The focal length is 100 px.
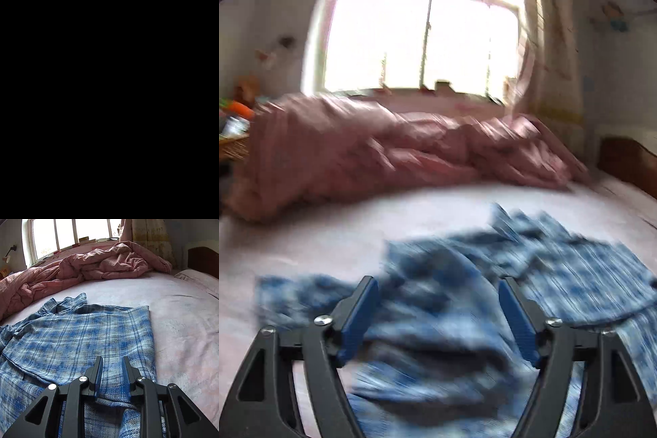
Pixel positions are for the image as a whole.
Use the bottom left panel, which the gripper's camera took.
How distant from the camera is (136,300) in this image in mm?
332

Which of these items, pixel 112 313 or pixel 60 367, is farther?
pixel 112 313

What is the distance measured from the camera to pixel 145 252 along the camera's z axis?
2.123 feet

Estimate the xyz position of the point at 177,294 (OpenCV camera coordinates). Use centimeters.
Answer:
(28.4, -14.9, 35.2)

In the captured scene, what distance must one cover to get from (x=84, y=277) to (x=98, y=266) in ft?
0.391

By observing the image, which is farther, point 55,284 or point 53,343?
point 55,284

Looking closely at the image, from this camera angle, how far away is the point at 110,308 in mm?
294

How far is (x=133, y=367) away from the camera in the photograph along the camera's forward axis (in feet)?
0.310

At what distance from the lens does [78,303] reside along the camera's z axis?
1.056 feet

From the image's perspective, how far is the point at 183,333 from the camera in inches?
7.28

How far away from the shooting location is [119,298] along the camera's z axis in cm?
35.7

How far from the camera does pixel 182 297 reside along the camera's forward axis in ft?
1.060

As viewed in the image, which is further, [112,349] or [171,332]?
[171,332]

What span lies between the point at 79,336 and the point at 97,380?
0.152 meters

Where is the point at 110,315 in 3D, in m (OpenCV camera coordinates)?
(0.002, -0.033, 0.260)

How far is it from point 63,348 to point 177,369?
0.213 metres

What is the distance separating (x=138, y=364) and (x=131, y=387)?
0.054 meters
